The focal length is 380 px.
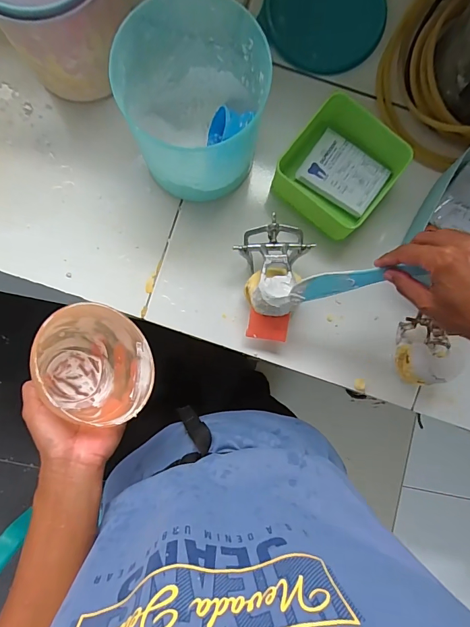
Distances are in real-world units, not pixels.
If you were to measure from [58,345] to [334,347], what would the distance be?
358 mm

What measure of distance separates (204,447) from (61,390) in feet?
0.55

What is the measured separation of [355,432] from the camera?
133.7 centimetres

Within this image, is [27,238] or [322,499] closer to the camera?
[322,499]

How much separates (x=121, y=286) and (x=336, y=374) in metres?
0.33

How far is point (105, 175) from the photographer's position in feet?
1.80

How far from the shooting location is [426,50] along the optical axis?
1.768 feet

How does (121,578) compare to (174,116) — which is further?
(174,116)

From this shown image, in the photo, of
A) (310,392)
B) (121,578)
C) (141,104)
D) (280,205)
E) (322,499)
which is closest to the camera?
(121,578)

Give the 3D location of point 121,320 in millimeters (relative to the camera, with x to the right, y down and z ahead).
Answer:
(-121, 9, 401)

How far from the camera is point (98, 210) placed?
21.29 inches

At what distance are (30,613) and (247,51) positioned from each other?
1.935ft

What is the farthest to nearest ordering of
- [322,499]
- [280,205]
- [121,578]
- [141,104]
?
1. [280,205]
2. [141,104]
3. [322,499]
4. [121,578]

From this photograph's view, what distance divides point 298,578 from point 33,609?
235 millimetres

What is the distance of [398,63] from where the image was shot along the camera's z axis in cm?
56.9

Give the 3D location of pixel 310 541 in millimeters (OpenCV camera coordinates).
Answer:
(56, 170, 268)

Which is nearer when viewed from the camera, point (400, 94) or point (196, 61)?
point (196, 61)

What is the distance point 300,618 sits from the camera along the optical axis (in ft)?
0.64

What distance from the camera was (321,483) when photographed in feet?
1.15

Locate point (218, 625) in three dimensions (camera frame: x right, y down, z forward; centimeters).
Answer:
(-0.9, 17.5, 19.6)

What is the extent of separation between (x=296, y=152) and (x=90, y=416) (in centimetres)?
42.4

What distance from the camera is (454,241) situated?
0.34 m

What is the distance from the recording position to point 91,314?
401mm
